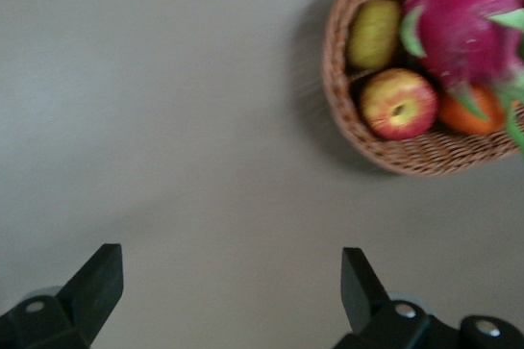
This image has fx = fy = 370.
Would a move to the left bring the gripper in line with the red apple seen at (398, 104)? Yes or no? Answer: no
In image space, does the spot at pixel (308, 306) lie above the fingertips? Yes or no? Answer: no
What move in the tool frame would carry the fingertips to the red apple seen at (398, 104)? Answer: right: 0.148 metres, up: 0.067 metres and forward: 0.203 metres
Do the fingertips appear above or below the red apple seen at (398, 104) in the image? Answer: below
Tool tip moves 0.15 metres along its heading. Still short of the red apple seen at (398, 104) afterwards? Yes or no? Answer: yes
